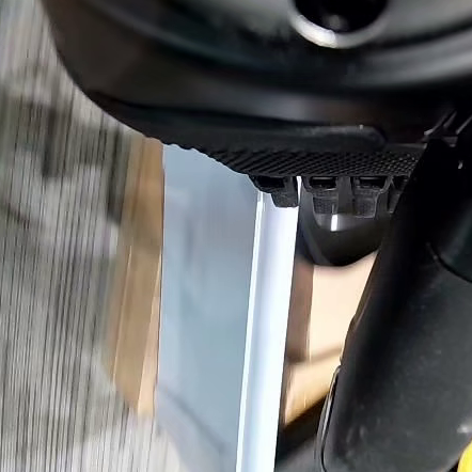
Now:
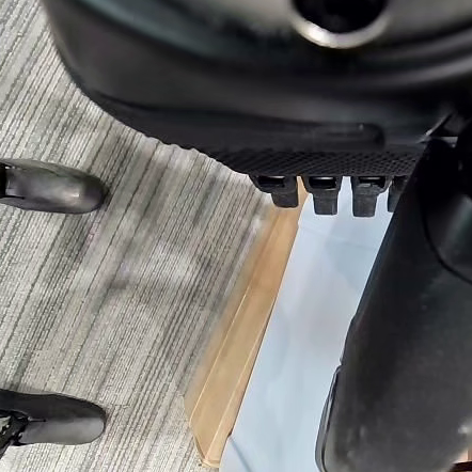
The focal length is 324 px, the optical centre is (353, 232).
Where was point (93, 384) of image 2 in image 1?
out of view
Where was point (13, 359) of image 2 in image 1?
out of view
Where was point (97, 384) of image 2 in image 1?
[0, 374]
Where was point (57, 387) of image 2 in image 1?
out of view
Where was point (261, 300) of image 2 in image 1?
[150, 250]
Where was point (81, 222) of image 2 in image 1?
out of view
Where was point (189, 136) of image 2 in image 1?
on the gripper
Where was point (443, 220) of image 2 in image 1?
on the gripper
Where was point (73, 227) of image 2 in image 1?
out of view
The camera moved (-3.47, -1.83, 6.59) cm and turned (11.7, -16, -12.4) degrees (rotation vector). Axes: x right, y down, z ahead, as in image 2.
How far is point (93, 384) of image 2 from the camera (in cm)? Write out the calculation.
Match in image 1: out of view, so can't triangulate
Depth ≈ 48.4 cm
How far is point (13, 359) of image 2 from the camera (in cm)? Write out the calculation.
Match in image 1: out of view, so can't triangulate
Depth ≈ 43.4 cm
